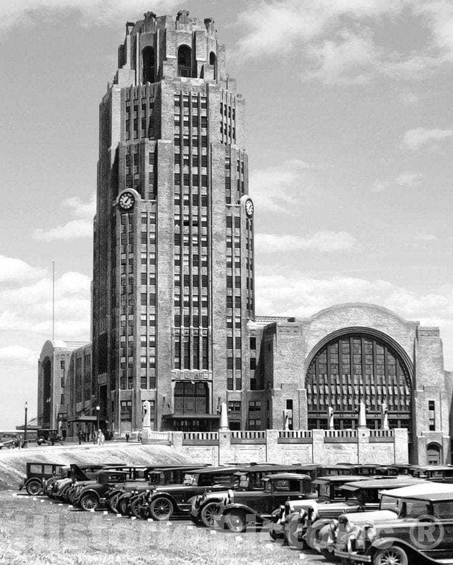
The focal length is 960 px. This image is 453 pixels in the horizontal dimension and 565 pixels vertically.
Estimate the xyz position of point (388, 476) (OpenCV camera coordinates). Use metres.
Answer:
(8.09, 9.74, 48.28)

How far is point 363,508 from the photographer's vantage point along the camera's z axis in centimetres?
3409

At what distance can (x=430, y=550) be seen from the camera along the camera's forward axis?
91.6ft

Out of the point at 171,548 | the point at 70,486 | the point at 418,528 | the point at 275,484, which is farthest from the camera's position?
the point at 70,486

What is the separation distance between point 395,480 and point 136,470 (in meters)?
17.9

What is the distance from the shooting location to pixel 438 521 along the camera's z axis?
28316 millimetres

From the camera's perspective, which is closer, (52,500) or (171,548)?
(171,548)

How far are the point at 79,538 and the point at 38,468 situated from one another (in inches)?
1024

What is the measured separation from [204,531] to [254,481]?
402cm

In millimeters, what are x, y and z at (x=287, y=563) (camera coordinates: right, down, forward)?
(1926, 8960, 30724)

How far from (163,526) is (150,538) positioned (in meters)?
4.33

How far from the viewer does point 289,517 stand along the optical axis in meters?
34.6

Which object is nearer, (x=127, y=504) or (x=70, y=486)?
(x=127, y=504)

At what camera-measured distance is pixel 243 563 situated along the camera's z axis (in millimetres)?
30461

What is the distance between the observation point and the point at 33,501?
53453 mm

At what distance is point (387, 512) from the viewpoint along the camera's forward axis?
97.5 feet

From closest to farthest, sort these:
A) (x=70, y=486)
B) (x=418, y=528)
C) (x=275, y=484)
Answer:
(x=418, y=528), (x=275, y=484), (x=70, y=486)

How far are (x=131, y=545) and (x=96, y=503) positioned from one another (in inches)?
603

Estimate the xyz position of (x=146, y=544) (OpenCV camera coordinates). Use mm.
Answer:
(-2826, 9289, 34142)

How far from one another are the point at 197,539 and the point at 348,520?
26.2 ft

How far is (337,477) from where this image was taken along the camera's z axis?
4043cm

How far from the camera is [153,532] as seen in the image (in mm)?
37832

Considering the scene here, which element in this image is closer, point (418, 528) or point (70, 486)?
point (418, 528)
